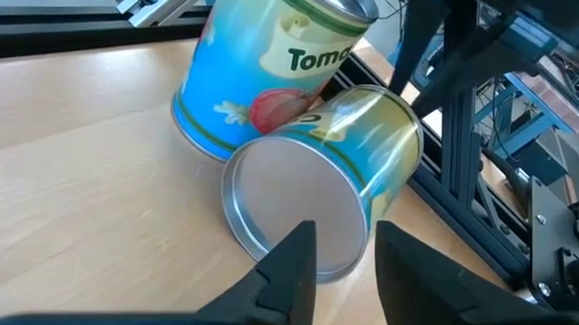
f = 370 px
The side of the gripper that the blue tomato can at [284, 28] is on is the left.
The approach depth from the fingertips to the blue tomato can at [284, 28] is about 5.9cm.
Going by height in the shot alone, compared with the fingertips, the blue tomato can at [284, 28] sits higher.
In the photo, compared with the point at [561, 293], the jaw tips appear higher.
